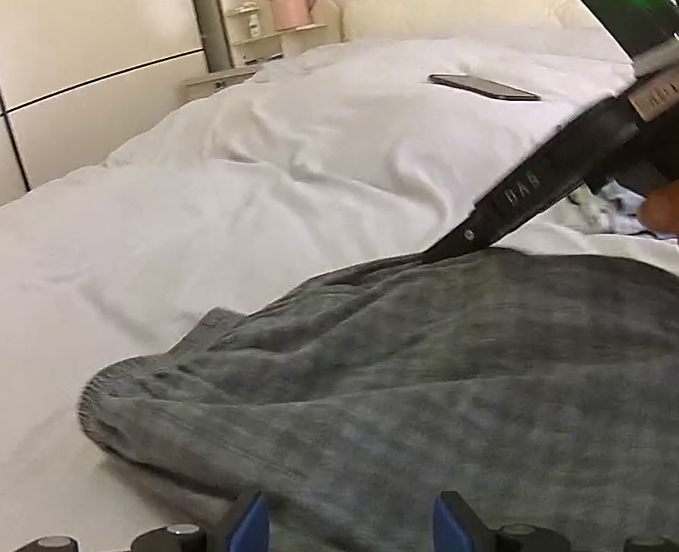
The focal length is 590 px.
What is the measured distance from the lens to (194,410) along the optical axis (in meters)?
0.234

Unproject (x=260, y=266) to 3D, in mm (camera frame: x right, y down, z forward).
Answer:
(-71, -9, 529)

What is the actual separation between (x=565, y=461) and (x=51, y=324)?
46.8 cm

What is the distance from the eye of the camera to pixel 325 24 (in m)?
2.012

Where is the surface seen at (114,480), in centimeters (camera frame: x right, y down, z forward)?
(-10.9, 9.5, 25.7)

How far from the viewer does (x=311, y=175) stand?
73.4 cm

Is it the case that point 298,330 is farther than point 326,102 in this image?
No

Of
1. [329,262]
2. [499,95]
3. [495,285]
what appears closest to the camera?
[495,285]

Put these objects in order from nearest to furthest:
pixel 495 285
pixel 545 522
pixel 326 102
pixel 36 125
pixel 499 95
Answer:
pixel 545 522
pixel 495 285
pixel 499 95
pixel 326 102
pixel 36 125

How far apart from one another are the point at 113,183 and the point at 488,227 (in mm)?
857

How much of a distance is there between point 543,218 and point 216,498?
0.414 m

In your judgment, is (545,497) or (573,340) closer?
(545,497)

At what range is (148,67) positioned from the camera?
231.4 centimetres

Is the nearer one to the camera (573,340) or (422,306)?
(573,340)

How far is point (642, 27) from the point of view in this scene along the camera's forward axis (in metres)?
0.246

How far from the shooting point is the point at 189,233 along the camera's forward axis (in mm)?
648

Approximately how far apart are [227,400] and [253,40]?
231.3cm

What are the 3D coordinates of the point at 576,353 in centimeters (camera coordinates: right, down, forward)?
(10.4, 3.2, 24.3)

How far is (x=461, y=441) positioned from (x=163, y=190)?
0.723 m

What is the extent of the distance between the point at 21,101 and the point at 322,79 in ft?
5.407

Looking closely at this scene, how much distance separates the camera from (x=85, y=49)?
2122 millimetres

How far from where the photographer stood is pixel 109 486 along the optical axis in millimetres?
253

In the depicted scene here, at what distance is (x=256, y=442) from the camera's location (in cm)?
20.9
